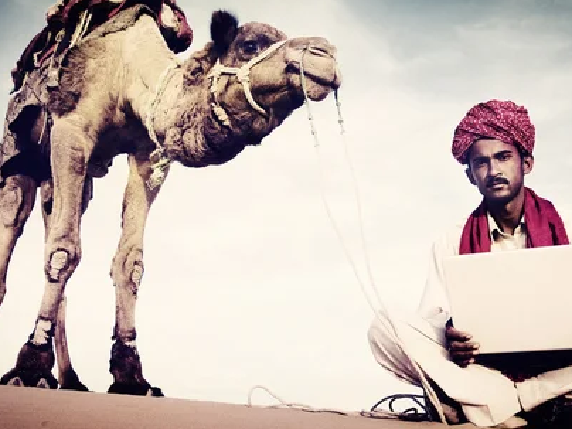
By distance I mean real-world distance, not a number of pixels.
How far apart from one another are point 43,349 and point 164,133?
6.00 ft

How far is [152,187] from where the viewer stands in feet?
17.4

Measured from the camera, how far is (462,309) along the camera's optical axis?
2.69m

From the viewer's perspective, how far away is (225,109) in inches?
170

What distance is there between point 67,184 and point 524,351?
3.93 metres

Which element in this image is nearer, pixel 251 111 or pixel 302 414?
pixel 302 414

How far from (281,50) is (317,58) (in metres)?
0.38

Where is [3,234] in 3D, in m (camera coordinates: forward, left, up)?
(6.20, 2.78, -0.19)

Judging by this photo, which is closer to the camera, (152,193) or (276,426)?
(276,426)

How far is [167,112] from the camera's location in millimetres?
4761

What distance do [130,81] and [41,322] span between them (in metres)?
2.11

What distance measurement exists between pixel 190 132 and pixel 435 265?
6.65 ft

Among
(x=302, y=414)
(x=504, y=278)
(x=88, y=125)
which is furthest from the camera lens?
(x=88, y=125)

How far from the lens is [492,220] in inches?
138

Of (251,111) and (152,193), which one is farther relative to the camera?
(152,193)

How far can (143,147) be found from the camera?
5.68 meters

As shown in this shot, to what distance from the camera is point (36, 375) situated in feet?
14.9

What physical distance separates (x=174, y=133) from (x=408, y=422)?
8.87 ft

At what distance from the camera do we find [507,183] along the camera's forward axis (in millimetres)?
3368

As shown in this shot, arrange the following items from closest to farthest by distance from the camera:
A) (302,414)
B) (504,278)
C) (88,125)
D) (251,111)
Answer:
(504,278)
(302,414)
(251,111)
(88,125)

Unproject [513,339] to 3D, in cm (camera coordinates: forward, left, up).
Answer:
(261, -100, -55)

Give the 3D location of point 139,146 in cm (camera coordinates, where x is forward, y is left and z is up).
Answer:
(567, 134, 63)

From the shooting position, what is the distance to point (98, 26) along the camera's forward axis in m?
5.64
